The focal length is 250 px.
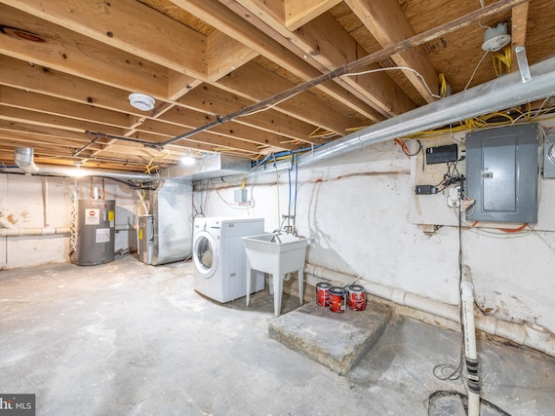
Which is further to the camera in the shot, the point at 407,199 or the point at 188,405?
the point at 407,199

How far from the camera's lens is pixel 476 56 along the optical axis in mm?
1465

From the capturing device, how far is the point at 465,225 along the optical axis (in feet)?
6.89

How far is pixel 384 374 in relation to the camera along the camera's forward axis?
175 centimetres

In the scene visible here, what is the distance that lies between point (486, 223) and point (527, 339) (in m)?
0.89

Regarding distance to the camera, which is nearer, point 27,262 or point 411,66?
point 411,66

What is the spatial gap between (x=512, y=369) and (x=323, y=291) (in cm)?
146

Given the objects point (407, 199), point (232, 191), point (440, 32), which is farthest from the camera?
point (232, 191)

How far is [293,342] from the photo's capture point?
6.66ft

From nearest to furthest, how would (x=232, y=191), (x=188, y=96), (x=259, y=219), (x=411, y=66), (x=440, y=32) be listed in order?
1. (x=440, y=32)
2. (x=411, y=66)
3. (x=188, y=96)
4. (x=259, y=219)
5. (x=232, y=191)

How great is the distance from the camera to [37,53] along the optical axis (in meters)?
1.23

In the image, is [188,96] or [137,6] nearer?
[137,6]

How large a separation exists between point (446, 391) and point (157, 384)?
6.26 feet

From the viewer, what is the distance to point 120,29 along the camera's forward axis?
3.63ft

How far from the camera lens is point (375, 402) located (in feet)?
4.98

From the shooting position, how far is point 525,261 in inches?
74.3

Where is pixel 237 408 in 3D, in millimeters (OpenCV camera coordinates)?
(-239, 1205, 1488)

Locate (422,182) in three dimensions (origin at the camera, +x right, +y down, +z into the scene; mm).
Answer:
(1350, -235, 2285)

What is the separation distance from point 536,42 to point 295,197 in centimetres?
252

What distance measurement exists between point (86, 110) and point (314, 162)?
219 centimetres

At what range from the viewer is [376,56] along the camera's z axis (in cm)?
114

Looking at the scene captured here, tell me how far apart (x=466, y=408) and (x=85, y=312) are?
3465mm

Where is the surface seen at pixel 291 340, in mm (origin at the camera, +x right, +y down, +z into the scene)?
(114, 1095, 2044)
